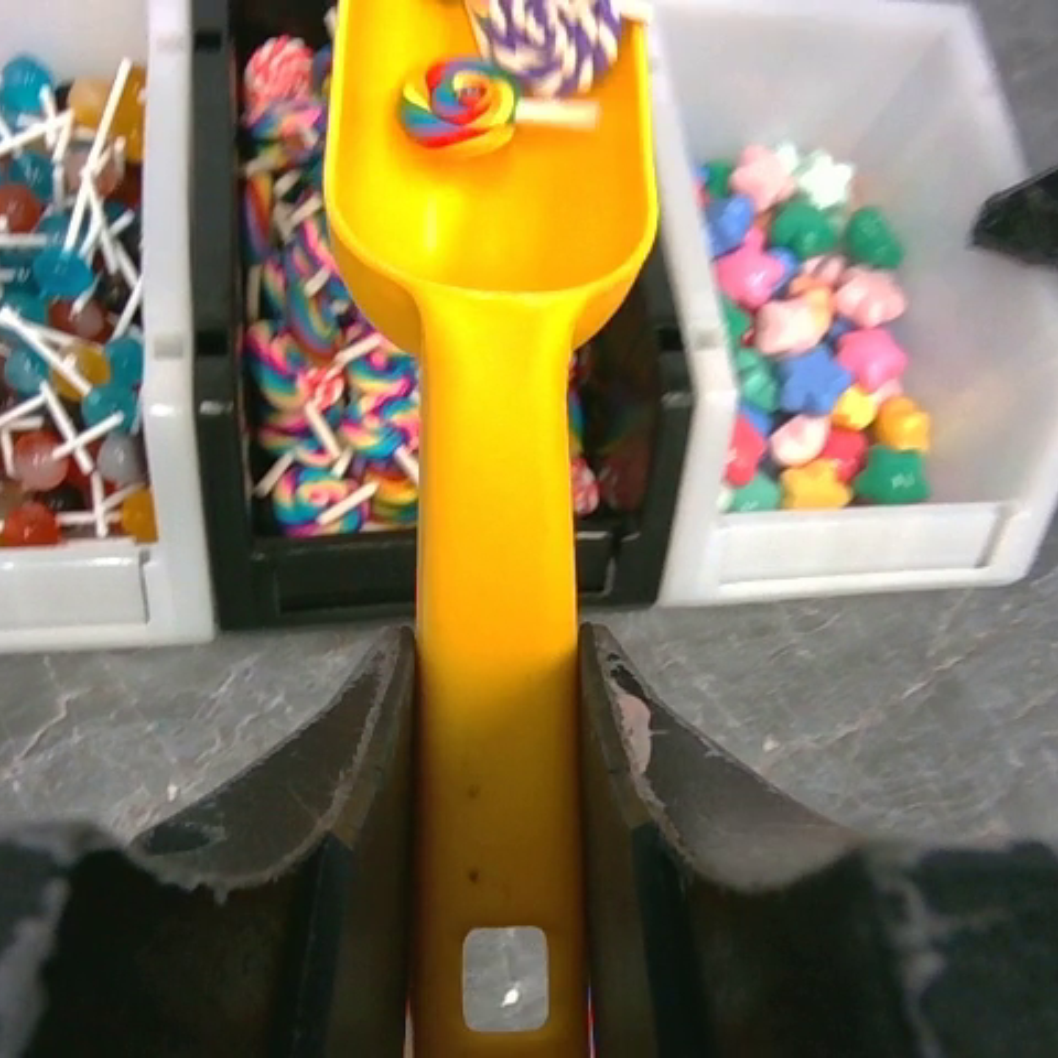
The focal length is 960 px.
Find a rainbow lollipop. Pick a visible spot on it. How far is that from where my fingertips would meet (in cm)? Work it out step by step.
Where the fingertips would meet: pixel (500, 651), depth ≈ 14.9 cm
Rainbow lollipop: pixel (461, 100), depth ≈ 17.6 cm
Ahead = object depth − fingertip depth = 17.6 − 14.9 = 2.7 cm
Right of the fingertips ≈ -0.8 cm
Down from the fingertips ≈ -9.9 cm
Distance = √(ahead² + right² + down²) = √(2.7² + (-0.8)² + (-9.9)²) = 10.3 cm
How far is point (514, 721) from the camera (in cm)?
12.4
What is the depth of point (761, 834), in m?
0.075
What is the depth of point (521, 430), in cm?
14.2
